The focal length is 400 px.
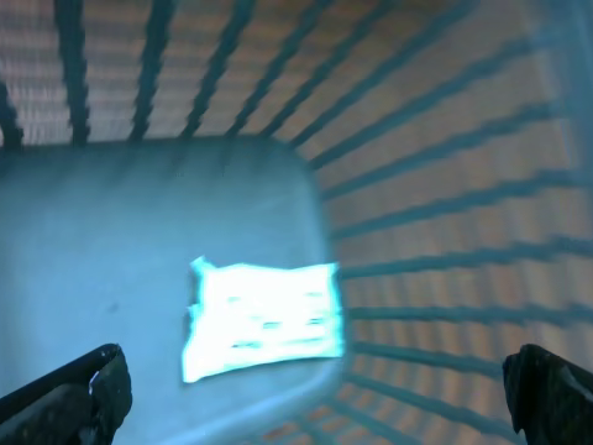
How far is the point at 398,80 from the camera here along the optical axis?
0.252 metres

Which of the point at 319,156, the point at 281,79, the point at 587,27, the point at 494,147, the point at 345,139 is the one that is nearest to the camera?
the point at 587,27

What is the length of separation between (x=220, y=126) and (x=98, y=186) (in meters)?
0.096

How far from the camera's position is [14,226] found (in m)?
0.262

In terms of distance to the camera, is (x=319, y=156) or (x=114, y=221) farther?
(x=319, y=156)

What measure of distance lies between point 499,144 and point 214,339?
8.86 inches

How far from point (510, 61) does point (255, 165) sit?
202mm

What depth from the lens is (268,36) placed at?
0.701 feet

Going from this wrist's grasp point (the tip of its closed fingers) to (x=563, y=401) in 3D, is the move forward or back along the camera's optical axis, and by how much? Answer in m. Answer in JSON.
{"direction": "back", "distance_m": 0.021}

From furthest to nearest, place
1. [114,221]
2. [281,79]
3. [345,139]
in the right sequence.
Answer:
[345,139]
[114,221]
[281,79]

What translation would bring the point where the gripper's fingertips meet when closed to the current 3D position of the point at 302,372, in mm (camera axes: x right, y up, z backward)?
(-1, -87, -228)

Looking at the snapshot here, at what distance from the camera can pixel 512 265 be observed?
21.8 cm

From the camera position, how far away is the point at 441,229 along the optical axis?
255 mm

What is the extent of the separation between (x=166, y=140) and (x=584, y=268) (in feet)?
0.926

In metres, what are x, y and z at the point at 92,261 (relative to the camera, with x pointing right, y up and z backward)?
(-0.136, -0.026, -0.276)

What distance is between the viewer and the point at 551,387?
3.08 inches

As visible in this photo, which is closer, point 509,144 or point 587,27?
point 587,27

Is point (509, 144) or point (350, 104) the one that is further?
point (350, 104)

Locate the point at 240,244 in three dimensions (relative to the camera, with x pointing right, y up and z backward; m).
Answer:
(-0.044, -0.017, -0.319)

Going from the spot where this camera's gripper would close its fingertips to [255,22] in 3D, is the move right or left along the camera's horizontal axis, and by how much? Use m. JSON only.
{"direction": "left", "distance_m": 0.026}

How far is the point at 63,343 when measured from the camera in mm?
261

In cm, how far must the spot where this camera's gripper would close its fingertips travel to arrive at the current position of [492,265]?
17.4

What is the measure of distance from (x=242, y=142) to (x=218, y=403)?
0.659ft

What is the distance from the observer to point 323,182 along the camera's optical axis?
0.350 m

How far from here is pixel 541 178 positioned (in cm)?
19.8

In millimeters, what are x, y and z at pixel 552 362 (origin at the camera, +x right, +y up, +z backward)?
(53, -29, -78)

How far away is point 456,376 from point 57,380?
245mm
